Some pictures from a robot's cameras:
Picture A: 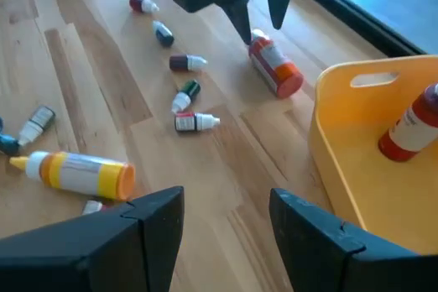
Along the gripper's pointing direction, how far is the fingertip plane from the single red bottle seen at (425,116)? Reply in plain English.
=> Looking down the gripper's axis, the fingertips are behind the single red bottle seen at (425,116) by 13.0 cm.
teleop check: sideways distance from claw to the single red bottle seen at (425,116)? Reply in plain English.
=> The off-center distance of the single red bottle seen at (425,116) from the gripper centerline is 17.7 cm to the right.
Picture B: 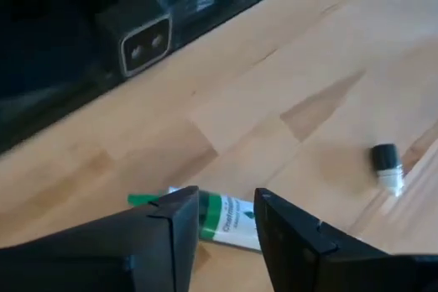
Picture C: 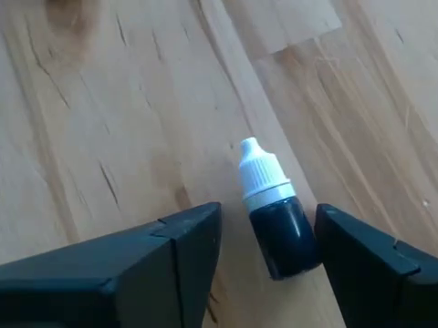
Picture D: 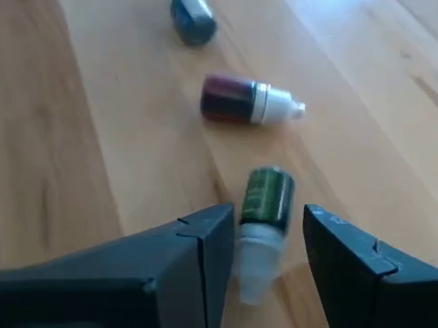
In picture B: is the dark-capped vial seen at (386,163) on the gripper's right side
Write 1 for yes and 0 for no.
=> 1
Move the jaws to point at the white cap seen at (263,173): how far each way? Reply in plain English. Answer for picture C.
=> For the TCP to aim directly at the white cap seen at (263,173), the required in-plane correction is 0.5 cm to the left and 2.0 cm up.
